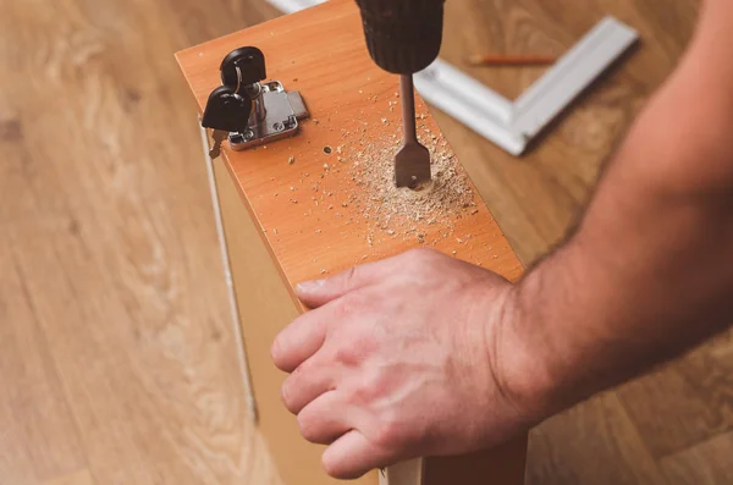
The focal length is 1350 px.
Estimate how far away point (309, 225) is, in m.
0.767
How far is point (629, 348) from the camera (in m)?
0.633
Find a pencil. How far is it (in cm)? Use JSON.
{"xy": [510, 60], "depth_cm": 136.7}
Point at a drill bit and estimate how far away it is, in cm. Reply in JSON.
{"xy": [411, 145], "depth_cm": 75.2}
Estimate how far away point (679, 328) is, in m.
0.621
